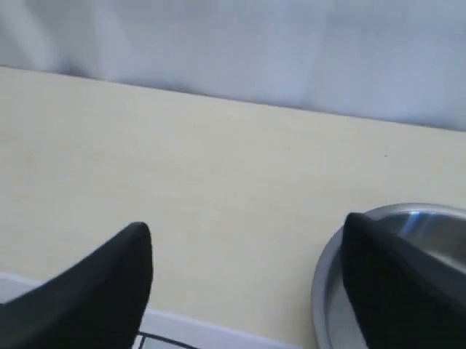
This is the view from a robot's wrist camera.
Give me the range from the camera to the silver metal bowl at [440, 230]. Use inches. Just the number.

11

